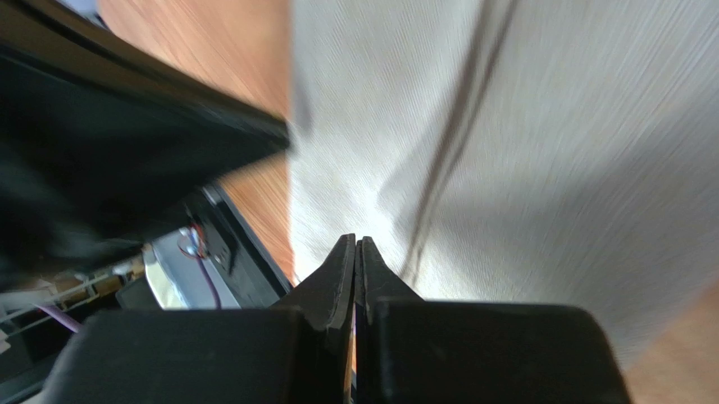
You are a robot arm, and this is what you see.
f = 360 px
- Is the distance from the camera to the point at x=301, y=241 greater than the distance to the point at x=25, y=171? (yes/no)
- Yes.
- Distance from camera: which is greater, the point at x=391, y=23 or the point at x=564, y=17? Tell me briefly.
- The point at x=391, y=23 is farther.
- Let me know the depth of the point at x=512, y=194. No need to be exact. Tell me briefly.
- Roughly 13 cm from the viewpoint.
- Can you tell if the point at x=435, y=86 is more than 6 cm away from the camera? (yes/no)
- Yes.
- Say the depth of the point at x=41, y=248. No need to be exact. Tell me briefly.
- The depth is 12 cm.
- If you stretched a string from the point at x=564, y=17 straight to the point at x=512, y=194, how long would it be? No need to be exact. Tell me briefly.
- It's about 6 cm.
- Measure the straight-line distance from the point at x=391, y=23 to the point at x=41, y=248. No need to be exact. Tell me briefly.
- Roughly 14 cm in a straight line.
